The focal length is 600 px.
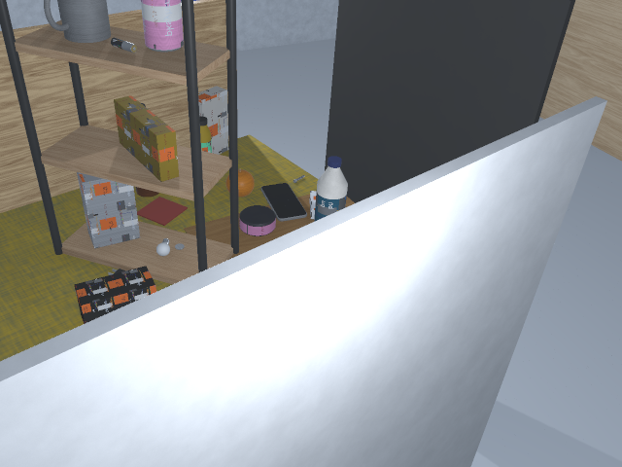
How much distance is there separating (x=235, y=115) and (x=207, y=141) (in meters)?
0.445

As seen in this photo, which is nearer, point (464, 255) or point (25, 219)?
point (464, 255)

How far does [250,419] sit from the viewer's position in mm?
723

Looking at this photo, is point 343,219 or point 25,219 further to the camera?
point 25,219

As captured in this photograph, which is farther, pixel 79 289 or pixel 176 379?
pixel 79 289

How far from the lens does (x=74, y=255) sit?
1.295m

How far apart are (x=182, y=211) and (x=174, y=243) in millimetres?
147

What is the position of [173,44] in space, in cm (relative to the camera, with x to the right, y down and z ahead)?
(-23.6, -32.4, 103.6)

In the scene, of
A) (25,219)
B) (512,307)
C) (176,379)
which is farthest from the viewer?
(25,219)

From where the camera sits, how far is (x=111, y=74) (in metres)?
1.512

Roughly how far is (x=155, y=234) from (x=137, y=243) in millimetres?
46

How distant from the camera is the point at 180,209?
1.461 m

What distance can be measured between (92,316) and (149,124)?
364 mm

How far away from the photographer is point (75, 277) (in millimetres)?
1247

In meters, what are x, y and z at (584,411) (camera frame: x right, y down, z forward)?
(1.010, 0.655, 2.232)

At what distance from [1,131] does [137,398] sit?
1.075 metres

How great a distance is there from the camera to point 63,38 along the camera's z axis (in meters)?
1.064

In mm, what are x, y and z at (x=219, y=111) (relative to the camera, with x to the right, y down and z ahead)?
(-247, -328, 1624)

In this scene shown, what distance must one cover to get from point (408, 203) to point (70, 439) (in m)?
0.436

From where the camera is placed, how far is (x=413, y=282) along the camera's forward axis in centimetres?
83.2

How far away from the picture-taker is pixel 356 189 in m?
2.041

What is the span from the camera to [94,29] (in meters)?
1.047

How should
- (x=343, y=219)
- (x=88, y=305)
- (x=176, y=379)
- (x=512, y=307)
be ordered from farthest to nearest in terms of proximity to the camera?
(x=512, y=307)
(x=88, y=305)
(x=343, y=219)
(x=176, y=379)
